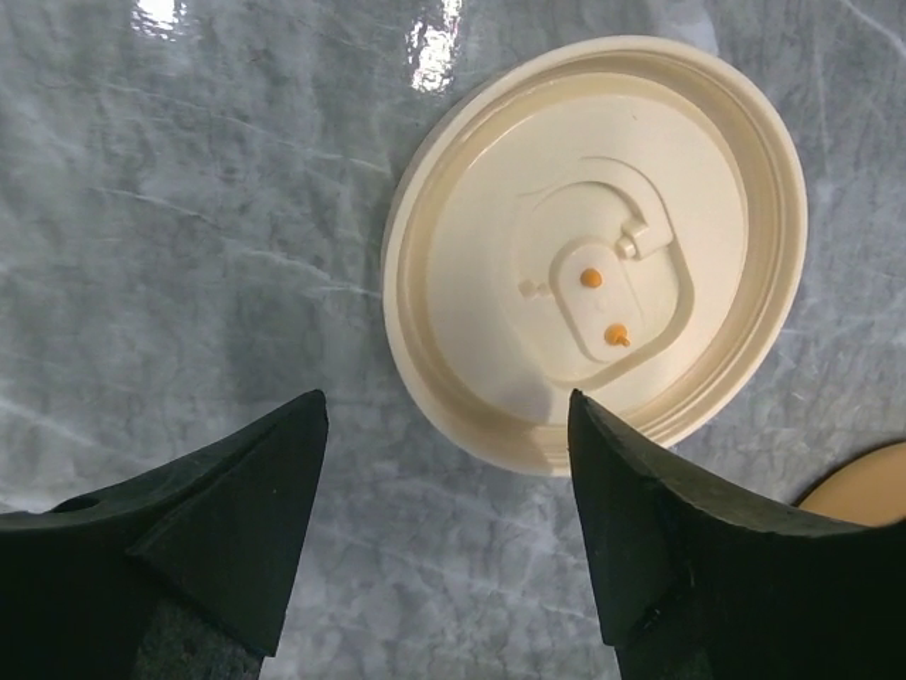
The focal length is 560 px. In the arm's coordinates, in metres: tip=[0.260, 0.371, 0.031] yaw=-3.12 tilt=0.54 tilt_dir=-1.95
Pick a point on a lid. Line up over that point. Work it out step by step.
Lid: at (581, 240)
Going straight down, the gripper lands at: (443, 406)
Gap right in the image ≈ 0.041 m
Gap up in the image ≈ 0.040 m
Image right, in the arm's axes = (cos(yaw), sin(yaw)) = (cos(-3.12), sin(-3.12)) = (-1.000, -0.022)
Image up, in the arm's axes = (-sin(yaw), cos(yaw)) = (0.022, -1.000)
Move = gap right × image right + gap up × image up = 0.041 × (-1.000, -0.022) + 0.040 × (0.022, -1.000) = (-0.040, -0.041) m
New position = tip + move = (0.260, 0.371) + (-0.040, -0.041) = (0.220, 0.330) m
Distance to move = √((-0.040)² + (-0.041)²) = 0.057 m
Lined up to begin with (within 0.02 m)? 0.057 ≥ 0.02, so no
